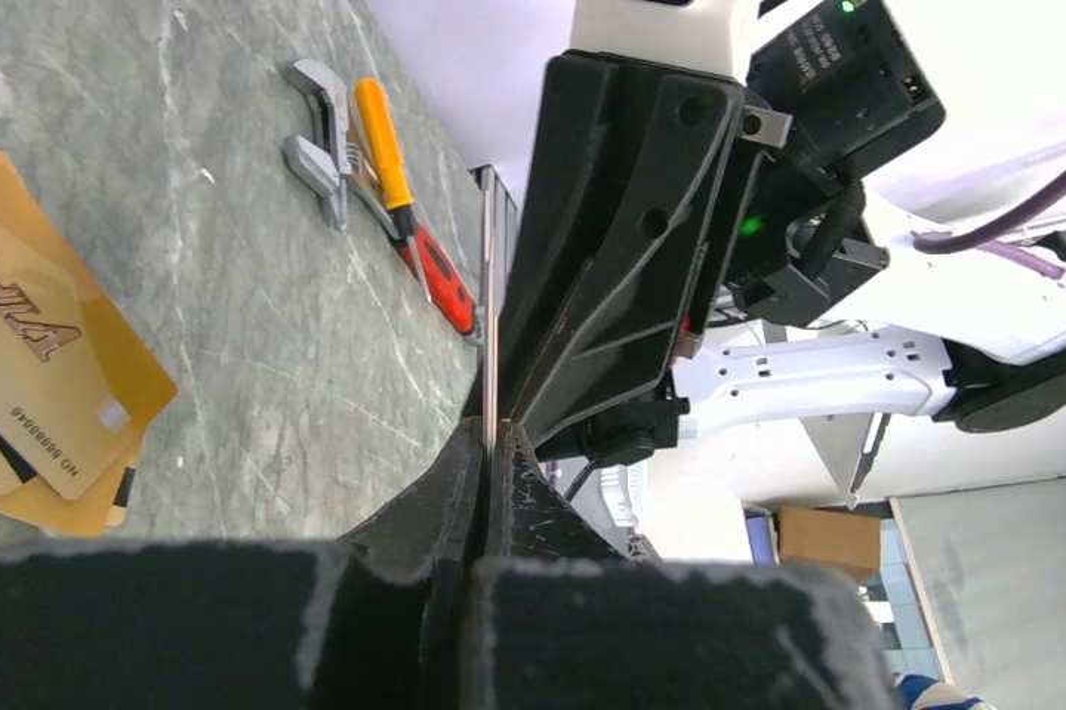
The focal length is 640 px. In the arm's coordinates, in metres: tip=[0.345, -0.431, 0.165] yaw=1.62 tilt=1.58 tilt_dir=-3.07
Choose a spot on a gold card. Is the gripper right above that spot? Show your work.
Gold card: pixel (12, 321)
Where the gripper would land: (106, 529)
Error right in the image: about -0.054 m
Error up in the image: about 0.037 m
Image right, in the arm's axes = (cos(yaw), sin(yaw)) = (cos(1.62), sin(1.62)) = (-0.049, 0.999)
Image up, in the arm's axes = (-sin(yaw), cos(yaw)) = (-0.999, -0.049)
Move = error right * image right + error up * image up = -0.054 * (-0.049, 0.999) + 0.037 * (-0.999, -0.049) = (-0.034, -0.056) m
New position = tip + move = (0.345, -0.431) + (-0.034, -0.056) = (0.311, -0.487) m
Length of the move = sqrt((-0.034)^2 + (-0.056)^2) = 0.066 m
Lined up (within 0.02 m)? 0.066 >= 0.02, so no
